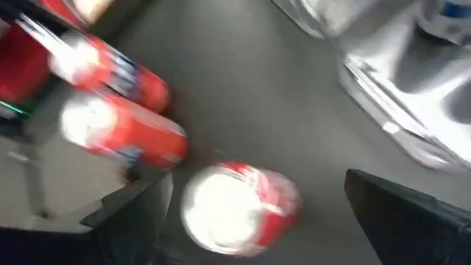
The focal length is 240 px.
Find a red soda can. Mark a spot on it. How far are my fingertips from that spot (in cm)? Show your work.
Where the fingertips would meet: pixel (259, 175), depth ≈ 10.9 cm
Red soda can: pixel (108, 125), depth ≈ 22.0 cm
Forward = object depth - fingertip depth = 22.0 - 10.9 = 11.1 cm
Right of the fingertips ≈ -12.8 cm
Down from the fingertips ≈ -2.7 cm
Total distance = sqrt(forward^2 + right^2 + down^2) = sqrt(11.1^2 + (-12.8)^2 + (-2.7)^2) = 17.2 cm
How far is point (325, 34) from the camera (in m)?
0.28
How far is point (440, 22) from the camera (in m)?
0.21
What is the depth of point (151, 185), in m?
0.09
